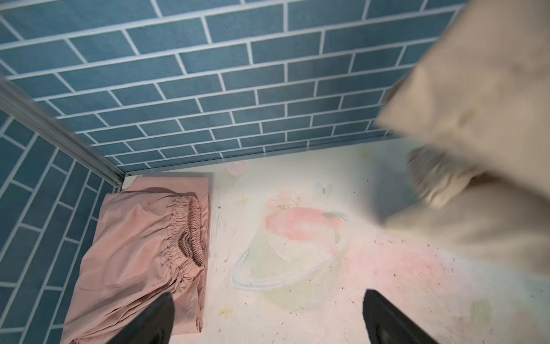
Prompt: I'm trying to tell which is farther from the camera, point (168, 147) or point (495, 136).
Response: Point (168, 147)

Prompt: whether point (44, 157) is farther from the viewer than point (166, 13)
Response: Yes

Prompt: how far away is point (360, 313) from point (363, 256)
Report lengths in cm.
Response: About 9.4 centimeters

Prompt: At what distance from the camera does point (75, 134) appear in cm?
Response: About 45.2 centimeters

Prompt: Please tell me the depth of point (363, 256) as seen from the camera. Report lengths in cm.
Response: About 38.9 centimeters

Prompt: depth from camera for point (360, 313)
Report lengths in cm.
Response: About 34.7 centimeters

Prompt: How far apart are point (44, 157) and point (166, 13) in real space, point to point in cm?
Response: About 38.8 centimeters

